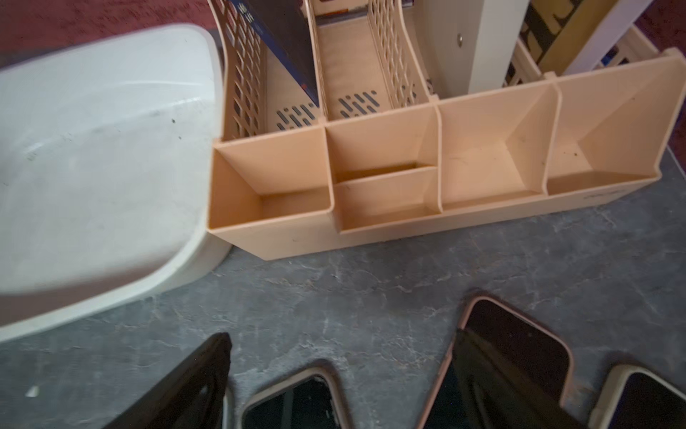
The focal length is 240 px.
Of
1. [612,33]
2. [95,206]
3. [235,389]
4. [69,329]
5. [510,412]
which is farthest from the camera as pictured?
[95,206]

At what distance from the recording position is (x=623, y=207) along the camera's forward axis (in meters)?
0.217

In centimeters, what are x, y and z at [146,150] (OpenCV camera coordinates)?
(-25.9, -7.8, 32.3)

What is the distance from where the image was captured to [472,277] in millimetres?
212

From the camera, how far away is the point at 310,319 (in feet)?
0.717

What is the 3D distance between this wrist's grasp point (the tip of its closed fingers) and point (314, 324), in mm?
130

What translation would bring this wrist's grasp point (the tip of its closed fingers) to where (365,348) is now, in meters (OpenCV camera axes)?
(0.022, 0.056, 0.108)

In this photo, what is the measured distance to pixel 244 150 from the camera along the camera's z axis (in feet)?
0.619

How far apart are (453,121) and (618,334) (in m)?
0.197

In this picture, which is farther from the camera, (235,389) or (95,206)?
(95,206)

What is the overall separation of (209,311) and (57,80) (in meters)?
0.323

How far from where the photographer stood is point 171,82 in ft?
0.999

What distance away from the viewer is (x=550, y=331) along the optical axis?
0.618 ft

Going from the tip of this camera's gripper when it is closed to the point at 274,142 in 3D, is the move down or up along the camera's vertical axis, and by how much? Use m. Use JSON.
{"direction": "up", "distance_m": 0.100}

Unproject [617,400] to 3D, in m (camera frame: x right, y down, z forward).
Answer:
(0.190, 0.119, 0.163)

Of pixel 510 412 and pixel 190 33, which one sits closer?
pixel 510 412

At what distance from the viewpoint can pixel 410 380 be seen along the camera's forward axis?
0.191 metres

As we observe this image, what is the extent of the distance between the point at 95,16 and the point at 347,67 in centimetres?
44.7

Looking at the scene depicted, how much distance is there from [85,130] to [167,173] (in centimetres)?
15.1

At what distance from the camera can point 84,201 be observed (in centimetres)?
30.4

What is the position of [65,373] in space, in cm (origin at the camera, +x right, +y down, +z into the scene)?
(-25.9, 14.3, 22.8)

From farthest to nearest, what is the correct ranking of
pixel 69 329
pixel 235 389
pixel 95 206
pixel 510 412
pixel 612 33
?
pixel 95 206 → pixel 69 329 → pixel 235 389 → pixel 612 33 → pixel 510 412

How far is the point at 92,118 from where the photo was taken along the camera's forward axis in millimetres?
324

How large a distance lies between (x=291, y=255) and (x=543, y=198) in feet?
0.707

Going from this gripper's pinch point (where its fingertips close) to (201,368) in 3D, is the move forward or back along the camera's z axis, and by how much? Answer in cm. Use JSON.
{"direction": "back", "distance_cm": 1.8}

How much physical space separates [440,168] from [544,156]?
3.52 inches

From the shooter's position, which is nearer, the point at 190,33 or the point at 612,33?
the point at 612,33
